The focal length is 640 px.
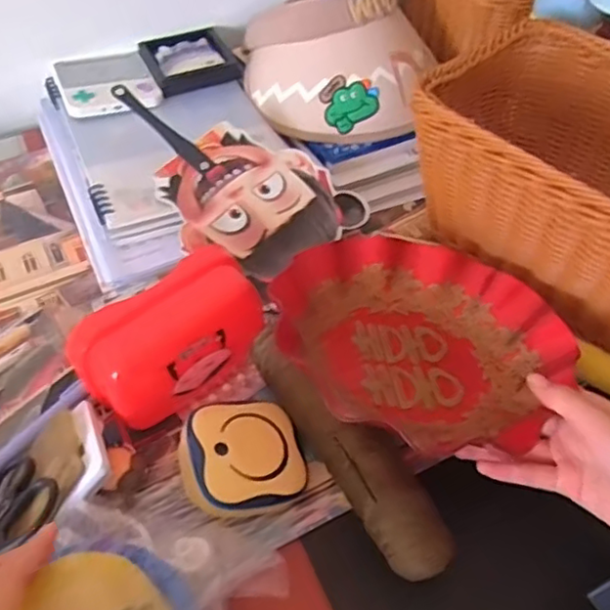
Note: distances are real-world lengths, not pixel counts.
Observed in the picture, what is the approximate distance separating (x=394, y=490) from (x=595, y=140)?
0.39 meters

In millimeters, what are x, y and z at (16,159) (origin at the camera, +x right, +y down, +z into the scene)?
(-301, -151, 666)

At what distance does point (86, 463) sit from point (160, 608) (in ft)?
0.34

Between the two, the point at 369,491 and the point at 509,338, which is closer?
the point at 369,491

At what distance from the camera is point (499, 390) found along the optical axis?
1.454 feet

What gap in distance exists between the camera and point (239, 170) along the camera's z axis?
1.917 feet

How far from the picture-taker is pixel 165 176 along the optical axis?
1.868 ft

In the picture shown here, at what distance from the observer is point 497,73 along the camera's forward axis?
59.0cm

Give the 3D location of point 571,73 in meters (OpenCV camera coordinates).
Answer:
(0.236, -0.204, 0.566)

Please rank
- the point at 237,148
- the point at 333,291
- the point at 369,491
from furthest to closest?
the point at 237,148 → the point at 333,291 → the point at 369,491

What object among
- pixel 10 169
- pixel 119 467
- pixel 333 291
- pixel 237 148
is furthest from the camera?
pixel 10 169

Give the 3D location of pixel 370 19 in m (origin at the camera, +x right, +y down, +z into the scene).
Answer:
(0.064, -0.276, 0.618)

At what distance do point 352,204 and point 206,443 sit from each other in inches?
10.73

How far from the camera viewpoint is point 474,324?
49.2 cm

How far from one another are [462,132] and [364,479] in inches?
10.08

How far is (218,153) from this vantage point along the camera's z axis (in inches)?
23.07

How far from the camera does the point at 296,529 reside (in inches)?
16.23

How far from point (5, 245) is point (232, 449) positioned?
1.065ft

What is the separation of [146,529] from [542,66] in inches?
19.78

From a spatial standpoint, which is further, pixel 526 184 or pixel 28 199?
pixel 28 199

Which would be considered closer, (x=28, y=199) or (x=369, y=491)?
(x=369, y=491)

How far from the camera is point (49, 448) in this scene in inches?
16.19

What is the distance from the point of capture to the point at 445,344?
481mm
